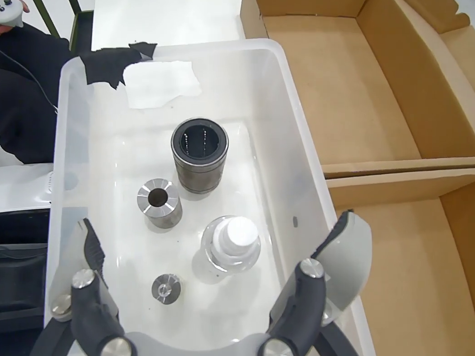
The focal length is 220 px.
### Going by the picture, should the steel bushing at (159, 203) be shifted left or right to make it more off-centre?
left

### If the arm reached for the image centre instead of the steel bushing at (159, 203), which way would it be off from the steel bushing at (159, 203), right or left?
right

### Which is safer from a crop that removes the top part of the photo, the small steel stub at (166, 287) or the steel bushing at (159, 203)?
the small steel stub

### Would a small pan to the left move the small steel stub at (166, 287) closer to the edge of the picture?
no

